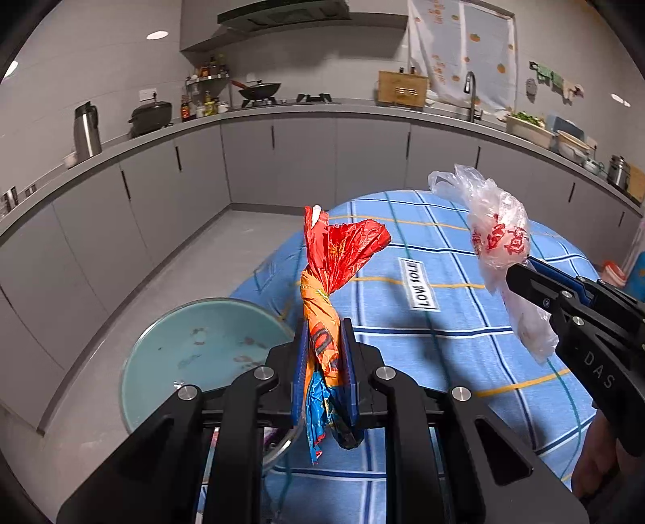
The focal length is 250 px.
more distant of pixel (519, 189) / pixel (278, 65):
Pixel (278, 65)
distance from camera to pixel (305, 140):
1.37 m
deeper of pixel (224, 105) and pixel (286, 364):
Pixel (224, 105)
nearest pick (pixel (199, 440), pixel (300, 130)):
Pixel (199, 440)
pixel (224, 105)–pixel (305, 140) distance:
0.74 m
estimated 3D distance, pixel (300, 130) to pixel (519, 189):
1.42 m
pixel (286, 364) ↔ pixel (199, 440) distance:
0.04 m
